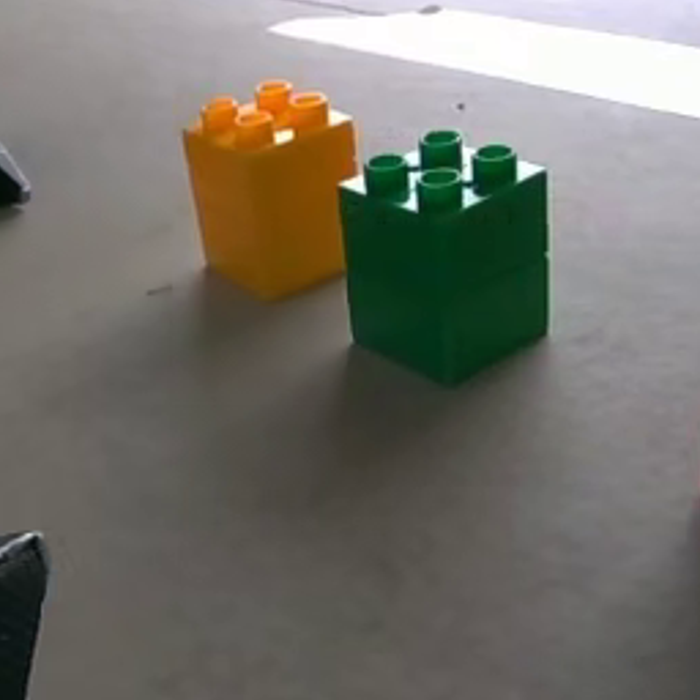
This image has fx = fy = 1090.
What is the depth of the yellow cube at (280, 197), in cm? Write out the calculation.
Physical size ≈ 5.3 cm
Edge pixels: (260, 85), (297, 292)
Size in pixels = √((297 − 260)² + (292 − 85)²) = 210 px
Depth = focal length × physical size ÷ size in pixels = 1090 × 5.3 ÷ 210 = 27.5 cm
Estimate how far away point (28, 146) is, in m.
0.381
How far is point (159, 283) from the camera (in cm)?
29.1
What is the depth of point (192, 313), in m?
0.275
